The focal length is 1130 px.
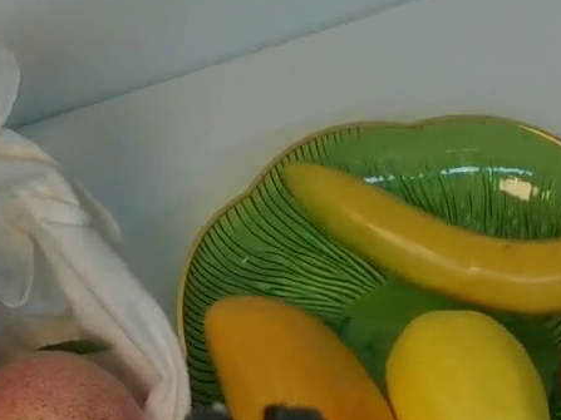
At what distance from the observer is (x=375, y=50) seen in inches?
25.91

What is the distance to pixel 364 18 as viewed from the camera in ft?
2.206

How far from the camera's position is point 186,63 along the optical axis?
25.09 inches

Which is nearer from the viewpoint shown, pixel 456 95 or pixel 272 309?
pixel 272 309

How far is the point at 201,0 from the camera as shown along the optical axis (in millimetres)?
604

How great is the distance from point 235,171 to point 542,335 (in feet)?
0.590

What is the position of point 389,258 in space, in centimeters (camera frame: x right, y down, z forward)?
(5.0, 2.2, 51.9)

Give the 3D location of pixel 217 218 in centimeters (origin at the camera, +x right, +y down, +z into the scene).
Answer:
(-2.9, 0.4, 52.9)

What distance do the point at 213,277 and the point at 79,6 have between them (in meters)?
0.158

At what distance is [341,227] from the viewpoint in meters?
0.526

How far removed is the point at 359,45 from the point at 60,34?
0.589 feet

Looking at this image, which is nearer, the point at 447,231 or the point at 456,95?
the point at 447,231

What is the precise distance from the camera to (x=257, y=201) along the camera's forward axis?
54.2 cm

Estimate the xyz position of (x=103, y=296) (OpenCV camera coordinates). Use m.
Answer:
(-0.070, 0.035, 0.448)

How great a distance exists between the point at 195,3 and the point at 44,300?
209mm

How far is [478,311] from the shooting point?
528 mm

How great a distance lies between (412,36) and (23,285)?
0.306 meters

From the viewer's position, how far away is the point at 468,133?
0.564m

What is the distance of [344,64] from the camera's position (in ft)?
2.136

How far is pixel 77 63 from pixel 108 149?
1.93 inches
